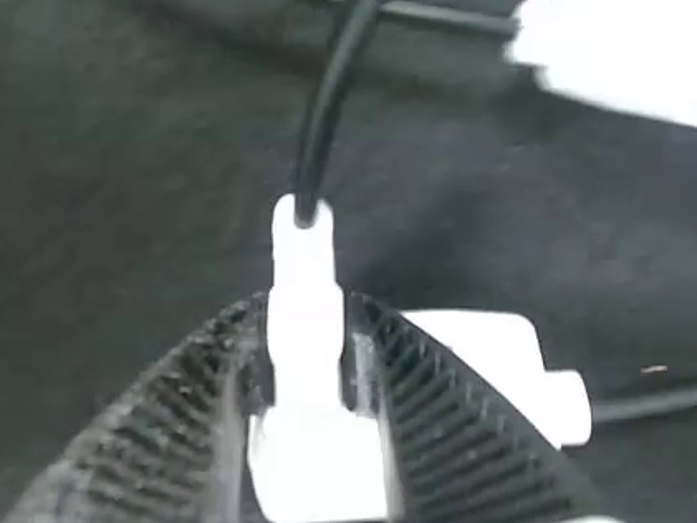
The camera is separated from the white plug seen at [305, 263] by 12.4 centimeters.
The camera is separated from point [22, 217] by 14.0 centimeters.
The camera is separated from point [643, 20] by 10.2 centimeters.
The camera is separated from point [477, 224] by 13.5 centimeters.
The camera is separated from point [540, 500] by 8.7 centimeters.
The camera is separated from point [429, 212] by 13.5 centimeters.
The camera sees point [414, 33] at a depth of 12.9 centimeters.
